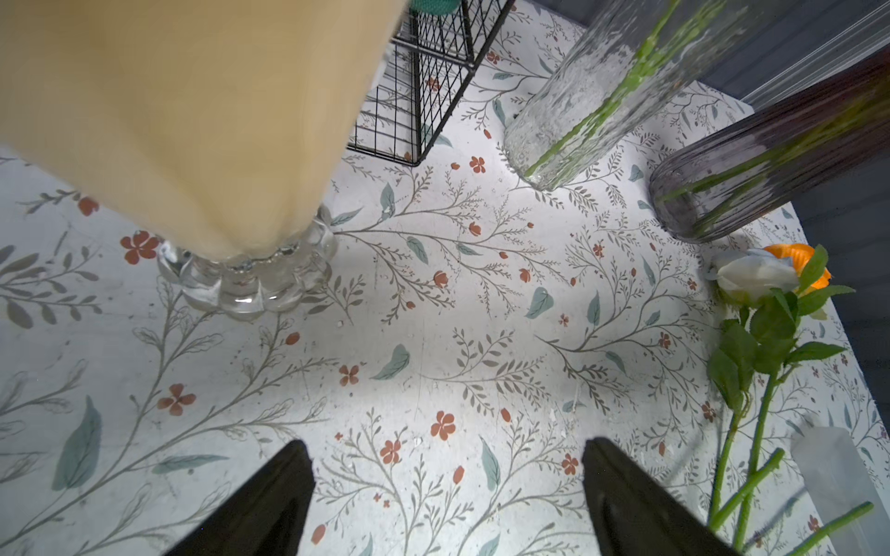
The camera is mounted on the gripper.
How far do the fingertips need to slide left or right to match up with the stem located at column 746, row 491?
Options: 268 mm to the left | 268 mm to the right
268 mm to the right

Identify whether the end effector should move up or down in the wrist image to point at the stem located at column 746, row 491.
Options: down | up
down

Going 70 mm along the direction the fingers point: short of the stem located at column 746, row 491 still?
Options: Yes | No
Yes

